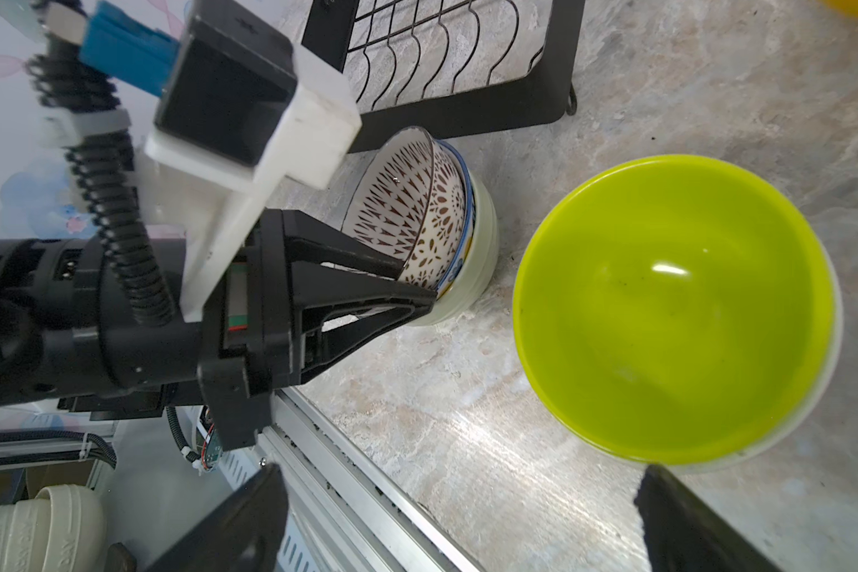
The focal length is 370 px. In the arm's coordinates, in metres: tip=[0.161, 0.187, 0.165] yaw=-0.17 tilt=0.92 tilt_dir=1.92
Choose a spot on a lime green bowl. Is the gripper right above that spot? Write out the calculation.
Lime green bowl: pixel (676, 299)
Where the gripper would land: (613, 435)
Error right in the image ≈ 0.045 m
Error up in the image ≈ 0.063 m
Image right, in the arm's axes = (cos(yaw), sin(yaw)) = (cos(-0.17), sin(-0.17)) = (0.986, -0.169)
Image up, in the arm's axes = (-sin(yaw), cos(yaw)) = (0.169, 0.986)
Move = error right · image right + error up · image up = 0.045 · (0.986, -0.169) + 0.063 · (0.169, 0.986) = (0.055, 0.055) m
Goal = tip + move = (0.161, 0.187) + (0.055, 0.055) = (0.216, 0.242) m
Distance to move = √(0.055² + 0.055²) = 0.078 m
Lined up (within 0.02 m)? 0.078 ≥ 0.02, so no
